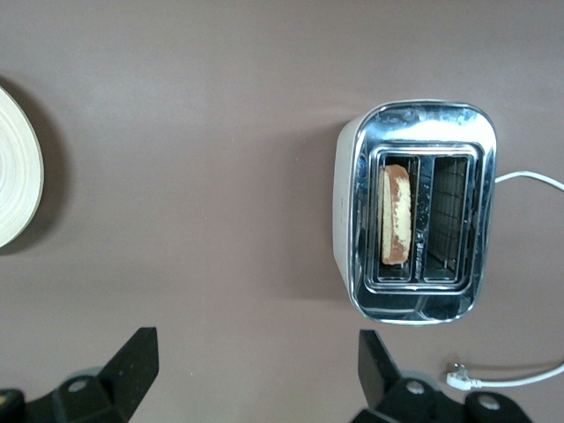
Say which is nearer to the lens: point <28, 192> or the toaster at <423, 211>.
toaster at <423, 211>
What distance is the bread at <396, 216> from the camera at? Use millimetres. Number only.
368
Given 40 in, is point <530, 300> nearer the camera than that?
yes
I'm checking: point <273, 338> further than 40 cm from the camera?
yes
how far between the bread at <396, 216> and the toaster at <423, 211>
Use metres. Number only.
0.034
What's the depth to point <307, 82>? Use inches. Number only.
20.5
